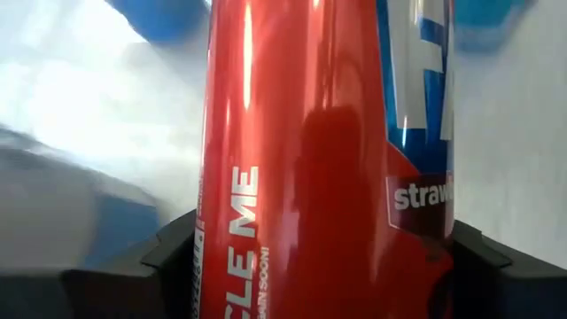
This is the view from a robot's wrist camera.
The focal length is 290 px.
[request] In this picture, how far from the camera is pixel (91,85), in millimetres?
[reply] Roughly 236mm.
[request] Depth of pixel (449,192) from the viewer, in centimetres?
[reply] I'd say 6.7cm.
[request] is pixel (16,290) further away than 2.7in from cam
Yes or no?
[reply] No.
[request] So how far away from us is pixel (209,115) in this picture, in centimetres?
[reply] Somewhere near 7.0cm.
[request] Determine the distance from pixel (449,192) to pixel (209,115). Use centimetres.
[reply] It comes to 6.0cm.
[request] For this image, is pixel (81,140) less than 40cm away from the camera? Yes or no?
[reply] Yes.
